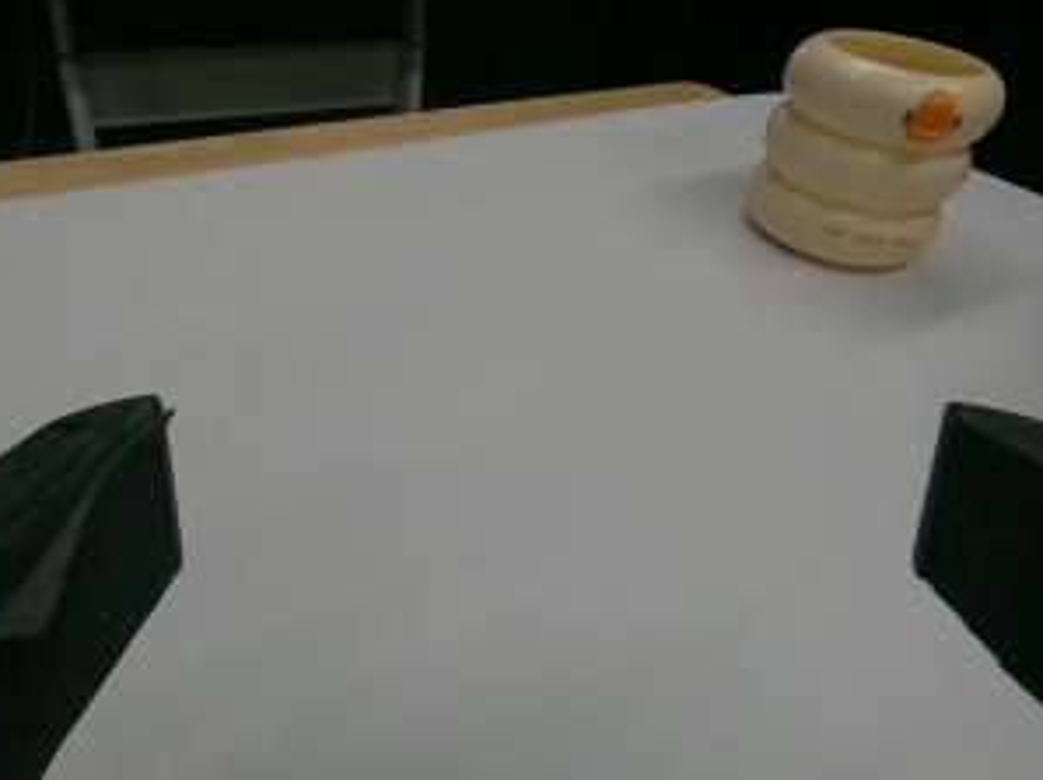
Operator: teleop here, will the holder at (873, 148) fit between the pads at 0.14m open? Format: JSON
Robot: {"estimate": true}
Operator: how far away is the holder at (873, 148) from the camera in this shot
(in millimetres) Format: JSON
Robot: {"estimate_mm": 361}
